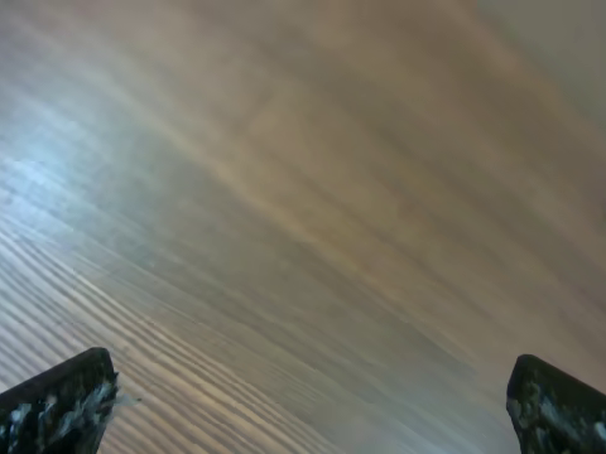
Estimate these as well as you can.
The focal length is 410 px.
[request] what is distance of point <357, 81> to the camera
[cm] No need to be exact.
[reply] approximately 42 centimeters
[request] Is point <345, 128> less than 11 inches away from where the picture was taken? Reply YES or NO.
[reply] NO
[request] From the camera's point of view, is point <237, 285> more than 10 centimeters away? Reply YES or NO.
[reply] YES
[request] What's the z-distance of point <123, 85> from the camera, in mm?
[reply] approximately 339 millimeters
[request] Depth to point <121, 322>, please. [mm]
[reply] approximately 299 millimeters
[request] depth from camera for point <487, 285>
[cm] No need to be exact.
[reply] approximately 41 centimeters
